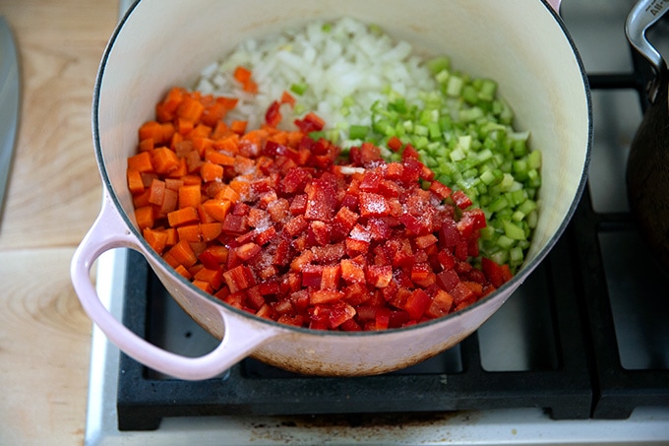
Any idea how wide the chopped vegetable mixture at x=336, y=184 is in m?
~0.251 metres.
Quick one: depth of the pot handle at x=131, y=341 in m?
~0.552 metres.
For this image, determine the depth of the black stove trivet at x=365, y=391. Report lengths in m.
~0.659 metres.
